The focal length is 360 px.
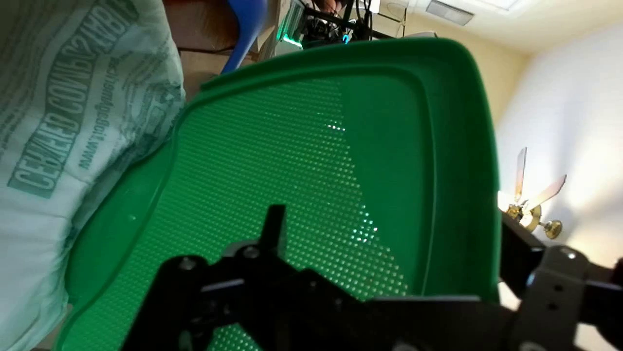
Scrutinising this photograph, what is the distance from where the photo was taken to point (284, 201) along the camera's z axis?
0.639ft

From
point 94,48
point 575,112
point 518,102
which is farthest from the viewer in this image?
point 518,102

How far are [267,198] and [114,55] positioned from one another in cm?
10.7

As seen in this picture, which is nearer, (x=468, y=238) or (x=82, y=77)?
(x=468, y=238)

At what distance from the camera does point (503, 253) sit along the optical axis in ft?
0.451

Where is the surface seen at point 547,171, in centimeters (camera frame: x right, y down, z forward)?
(164.7, -3.0, 252.8)

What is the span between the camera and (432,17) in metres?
3.223

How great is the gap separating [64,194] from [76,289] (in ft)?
0.197

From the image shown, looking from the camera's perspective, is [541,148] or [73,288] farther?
[541,148]

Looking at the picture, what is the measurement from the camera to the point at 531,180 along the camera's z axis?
2666 mm

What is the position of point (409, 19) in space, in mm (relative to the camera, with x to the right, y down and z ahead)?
(860, -1410, 3227)

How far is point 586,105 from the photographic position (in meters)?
2.364

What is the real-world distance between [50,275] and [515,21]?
132.19 inches

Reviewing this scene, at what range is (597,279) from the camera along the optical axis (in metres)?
0.110

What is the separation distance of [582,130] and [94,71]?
285.5 cm

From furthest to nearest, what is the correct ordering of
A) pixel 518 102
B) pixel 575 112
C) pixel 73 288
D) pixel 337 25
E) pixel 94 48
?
pixel 518 102 > pixel 575 112 > pixel 337 25 > pixel 73 288 > pixel 94 48

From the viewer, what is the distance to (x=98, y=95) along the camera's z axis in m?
0.187

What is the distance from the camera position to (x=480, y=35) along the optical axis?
318.3 cm

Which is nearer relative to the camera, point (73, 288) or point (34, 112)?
point (34, 112)

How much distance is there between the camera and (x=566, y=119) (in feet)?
8.166

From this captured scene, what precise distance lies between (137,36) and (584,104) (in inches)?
115.00

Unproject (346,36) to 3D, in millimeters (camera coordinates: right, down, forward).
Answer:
(137, -585, 1503)

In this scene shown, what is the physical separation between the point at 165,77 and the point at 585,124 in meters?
2.822
